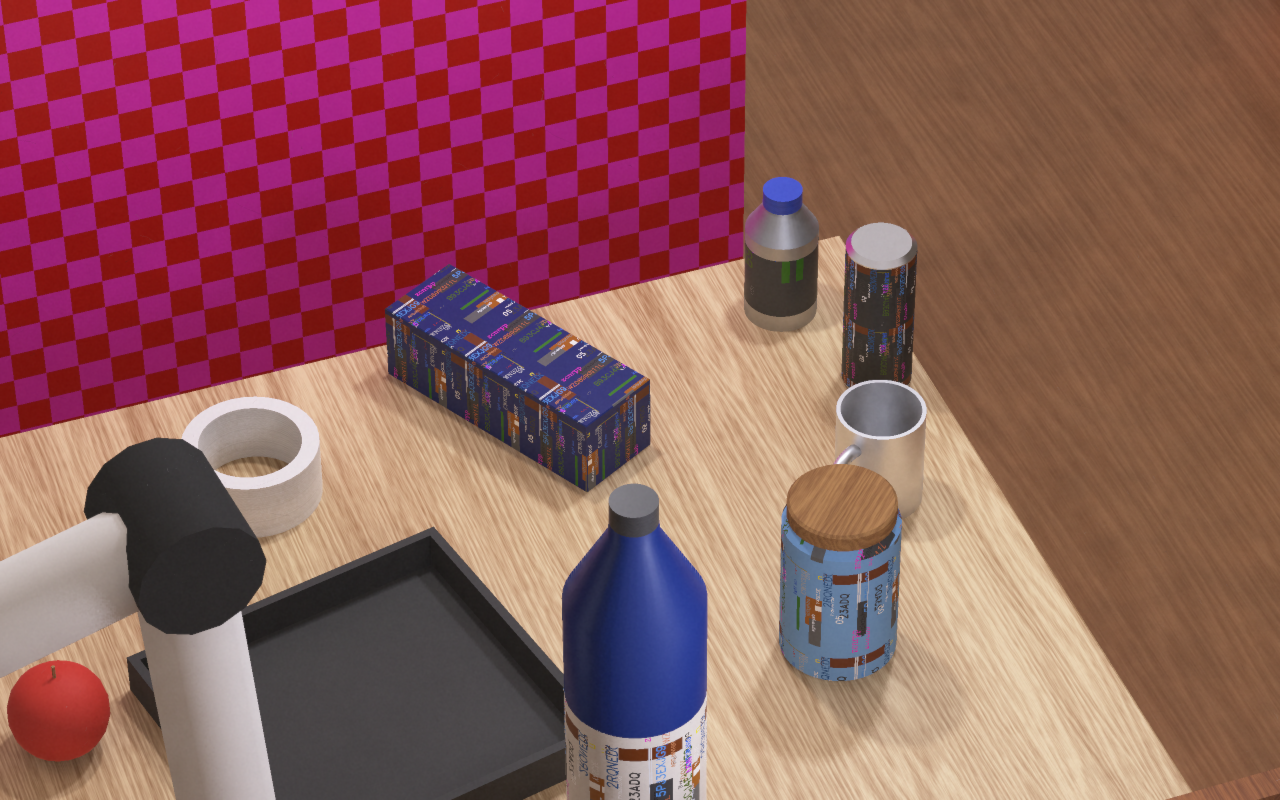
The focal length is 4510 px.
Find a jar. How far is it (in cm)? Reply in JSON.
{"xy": [839, 572], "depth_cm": 308.9}
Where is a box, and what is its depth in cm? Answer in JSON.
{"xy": [518, 377], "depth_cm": 331.2}
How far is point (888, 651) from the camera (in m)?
3.165
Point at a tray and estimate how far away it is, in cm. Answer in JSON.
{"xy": [398, 684], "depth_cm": 316.2}
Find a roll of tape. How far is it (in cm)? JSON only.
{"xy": [263, 438], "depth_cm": 333.4}
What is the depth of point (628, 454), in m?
3.335
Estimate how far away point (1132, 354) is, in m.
4.386
